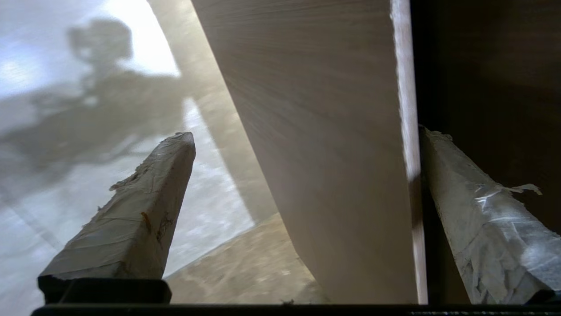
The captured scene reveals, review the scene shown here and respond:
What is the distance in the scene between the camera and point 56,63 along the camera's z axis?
33.1cm

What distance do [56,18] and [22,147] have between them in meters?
0.165

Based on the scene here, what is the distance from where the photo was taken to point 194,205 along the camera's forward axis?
47.5 cm

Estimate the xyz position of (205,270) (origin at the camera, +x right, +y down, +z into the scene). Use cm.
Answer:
(-14.0, 21.1, 53.4)

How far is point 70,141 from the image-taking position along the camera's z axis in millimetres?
370

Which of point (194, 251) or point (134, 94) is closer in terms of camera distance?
point (134, 94)

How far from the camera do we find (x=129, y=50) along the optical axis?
0.348m

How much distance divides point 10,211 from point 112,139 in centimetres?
16.8

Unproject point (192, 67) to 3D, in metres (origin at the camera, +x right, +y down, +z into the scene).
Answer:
(-0.117, -0.121, 0.380)

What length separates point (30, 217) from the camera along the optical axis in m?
0.395

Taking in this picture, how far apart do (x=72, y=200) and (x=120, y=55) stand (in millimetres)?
216

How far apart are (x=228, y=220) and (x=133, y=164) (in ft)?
0.606

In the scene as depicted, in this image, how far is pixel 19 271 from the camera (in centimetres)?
42.1

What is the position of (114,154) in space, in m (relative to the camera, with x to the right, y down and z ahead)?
(-0.230, -0.005, 0.395)

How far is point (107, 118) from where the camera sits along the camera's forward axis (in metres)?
0.373

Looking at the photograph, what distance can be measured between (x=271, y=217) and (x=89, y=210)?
0.299 meters

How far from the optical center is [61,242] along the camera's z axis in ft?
1.386

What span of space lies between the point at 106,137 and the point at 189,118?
4.32 inches

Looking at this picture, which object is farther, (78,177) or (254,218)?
(254,218)

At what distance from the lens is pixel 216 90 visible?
404 millimetres

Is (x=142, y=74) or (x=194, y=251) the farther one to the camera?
(x=194, y=251)
